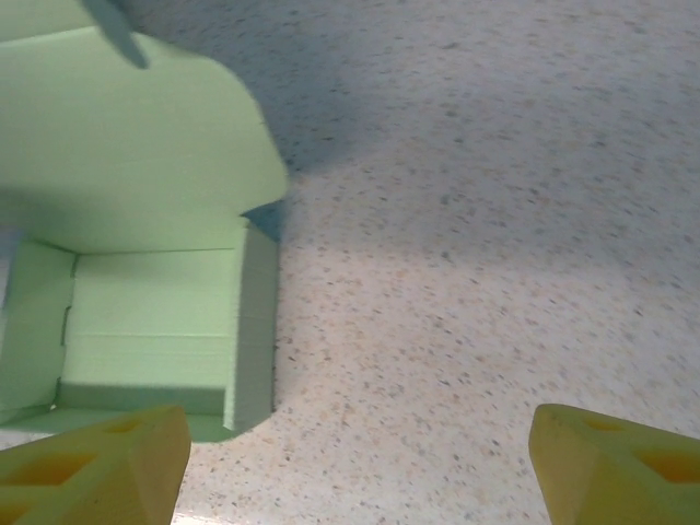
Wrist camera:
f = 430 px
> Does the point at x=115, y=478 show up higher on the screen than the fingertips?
no
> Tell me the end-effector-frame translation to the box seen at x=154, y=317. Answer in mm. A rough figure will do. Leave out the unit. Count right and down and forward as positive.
[-126, 75, 157]
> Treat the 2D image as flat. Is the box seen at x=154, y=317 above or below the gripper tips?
above
